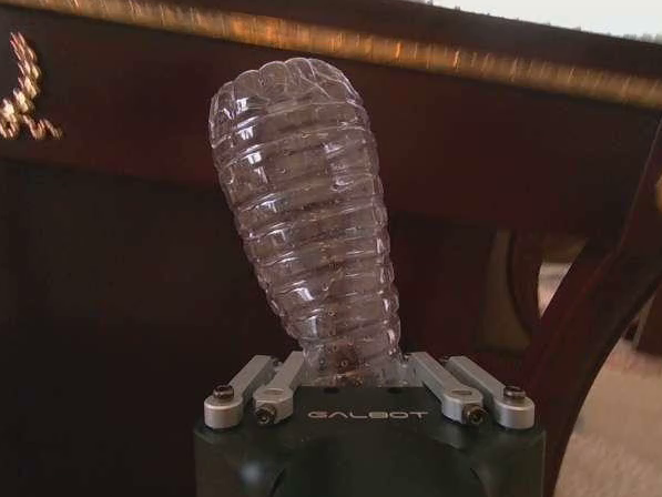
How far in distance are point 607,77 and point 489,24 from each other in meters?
0.096

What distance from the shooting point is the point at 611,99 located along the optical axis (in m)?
0.317

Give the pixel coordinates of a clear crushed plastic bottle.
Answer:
(306,213)

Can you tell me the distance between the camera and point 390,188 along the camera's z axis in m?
0.346

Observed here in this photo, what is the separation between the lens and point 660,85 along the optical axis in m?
0.311

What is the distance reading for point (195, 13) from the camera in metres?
0.306

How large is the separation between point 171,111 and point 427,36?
196mm

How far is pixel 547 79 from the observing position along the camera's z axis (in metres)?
0.314

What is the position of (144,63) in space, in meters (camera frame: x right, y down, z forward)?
(-0.137, -0.136, 0.318)

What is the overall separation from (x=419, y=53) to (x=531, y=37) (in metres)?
0.078

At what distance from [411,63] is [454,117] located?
5.0 cm

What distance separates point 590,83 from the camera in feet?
1.032

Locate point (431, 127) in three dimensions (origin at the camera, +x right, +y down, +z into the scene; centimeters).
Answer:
(7.6, -9.2, 32.6)

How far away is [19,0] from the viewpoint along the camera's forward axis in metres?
0.306

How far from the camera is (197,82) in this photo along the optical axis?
32.1 centimetres
